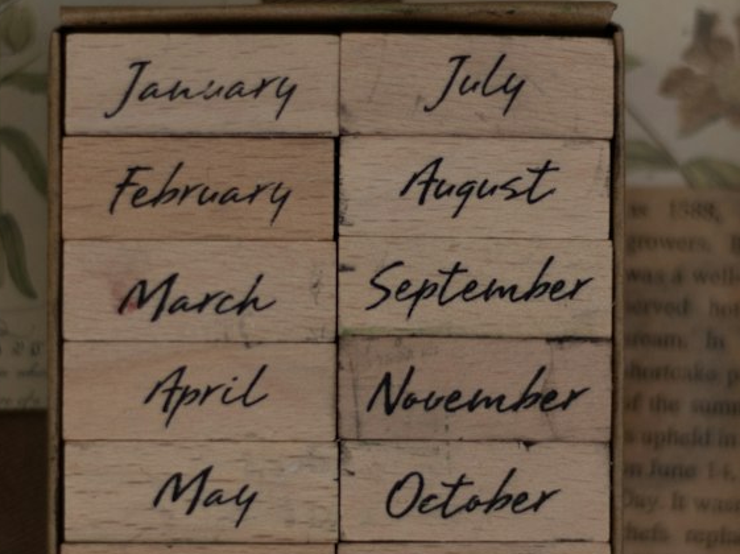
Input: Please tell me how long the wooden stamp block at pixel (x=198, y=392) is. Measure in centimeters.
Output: Roughly 2.9 centimeters at its longest.
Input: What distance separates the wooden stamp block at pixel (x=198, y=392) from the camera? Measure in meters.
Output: Around 0.239 meters.
